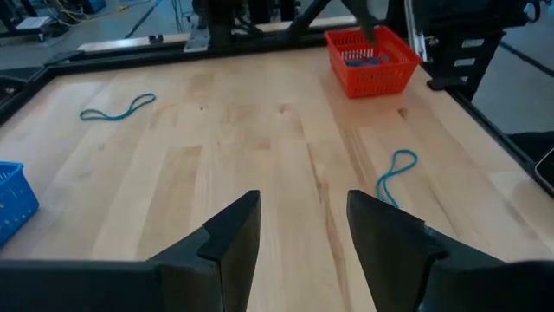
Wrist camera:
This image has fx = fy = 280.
<question>Side offset from my fingertips to the blue basket seen at (18, 198)?</question>
<answer>left: 28.5 centimetres</answer>
<question>How far in front of the end effector tip, along its axis, is the blue basket seen at (18, 198)?</question>
<answer>approx. 16.3 centimetres</answer>
<question>On which side, left or right, of the fingers is the red basket seen at (368, 79)?</question>
<answer>right</answer>
<question>Measured only along the gripper's pointing direction, how far away from the fingertips is the red basket seen at (368, 79)?</question>
<answer>approx. 32.5 centimetres</answer>
<question>Find how much the red basket seen at (368, 79) is above or below the end effector axis, per the wrist camera.</question>
<answer>up: 2.5 centimetres</answer>
